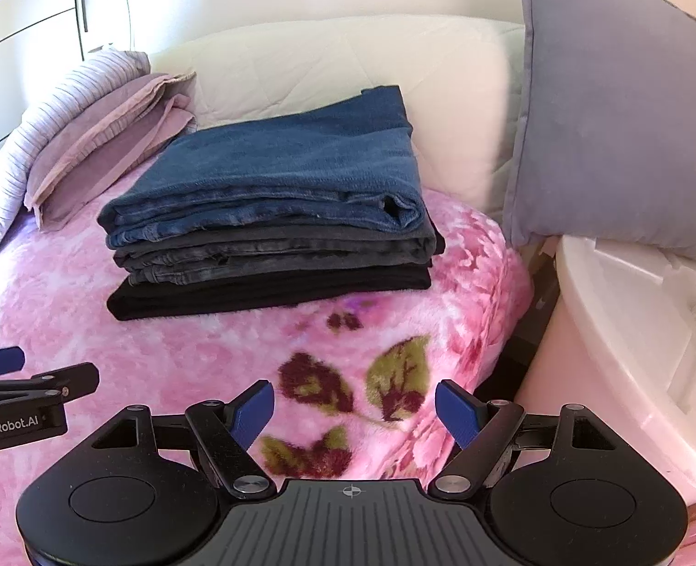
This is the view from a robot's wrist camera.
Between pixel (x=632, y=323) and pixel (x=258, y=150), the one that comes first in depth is pixel (x=632, y=323).
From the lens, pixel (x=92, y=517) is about 35 millimeters away.
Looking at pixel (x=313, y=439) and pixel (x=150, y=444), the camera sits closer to pixel (x=150, y=444).
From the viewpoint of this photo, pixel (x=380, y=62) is 443 millimeters away.
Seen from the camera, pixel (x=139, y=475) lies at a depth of 50 millimeters.
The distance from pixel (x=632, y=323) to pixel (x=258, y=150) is 445 millimeters.
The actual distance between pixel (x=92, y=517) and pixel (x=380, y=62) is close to 565 millimeters.
